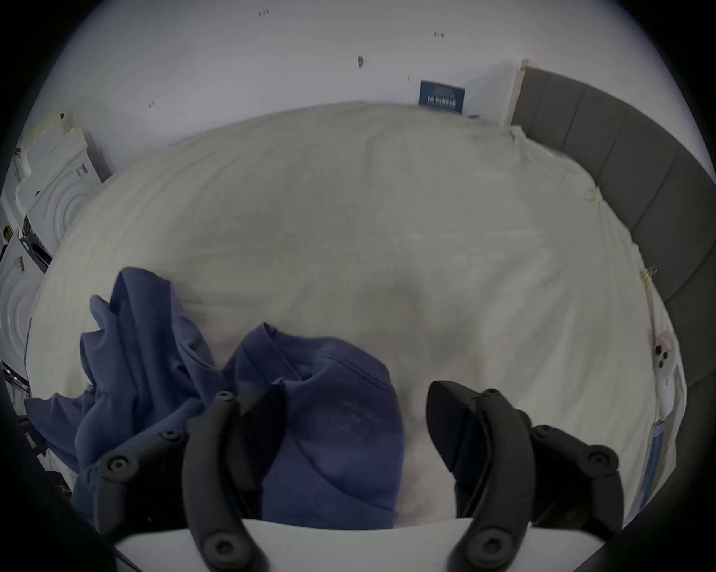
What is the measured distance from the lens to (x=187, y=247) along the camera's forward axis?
177mm

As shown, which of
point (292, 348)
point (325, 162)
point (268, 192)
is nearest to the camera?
point (292, 348)

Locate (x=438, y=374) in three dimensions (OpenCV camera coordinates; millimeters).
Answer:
(48, 53, 117)

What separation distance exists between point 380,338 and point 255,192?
21.7 cm

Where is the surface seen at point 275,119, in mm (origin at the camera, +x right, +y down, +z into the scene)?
(-238, -481, 474)

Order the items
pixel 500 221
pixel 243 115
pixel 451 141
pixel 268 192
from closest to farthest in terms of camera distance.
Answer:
pixel 500 221 → pixel 268 192 → pixel 451 141 → pixel 243 115

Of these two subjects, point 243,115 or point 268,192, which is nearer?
point 268,192

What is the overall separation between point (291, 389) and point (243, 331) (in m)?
0.05

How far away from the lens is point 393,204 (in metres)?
0.20

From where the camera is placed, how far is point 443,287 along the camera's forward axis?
0.15 metres

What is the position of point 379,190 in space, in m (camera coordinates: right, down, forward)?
(0.023, -0.101, 0.215)

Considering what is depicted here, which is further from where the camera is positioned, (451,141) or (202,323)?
(451,141)

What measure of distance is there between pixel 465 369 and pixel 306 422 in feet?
0.32

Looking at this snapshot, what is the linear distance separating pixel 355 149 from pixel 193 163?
1.127 ft

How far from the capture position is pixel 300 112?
505 millimetres

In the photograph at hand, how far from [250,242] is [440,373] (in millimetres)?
183

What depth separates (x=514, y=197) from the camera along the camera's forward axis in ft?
0.70

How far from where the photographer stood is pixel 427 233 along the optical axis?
0.18m

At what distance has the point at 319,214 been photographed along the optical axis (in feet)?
0.64

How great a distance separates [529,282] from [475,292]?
2.33 inches

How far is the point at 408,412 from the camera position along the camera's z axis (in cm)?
10.6

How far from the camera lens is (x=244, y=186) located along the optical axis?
0.23 m

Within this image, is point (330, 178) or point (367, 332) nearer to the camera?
point (367, 332)
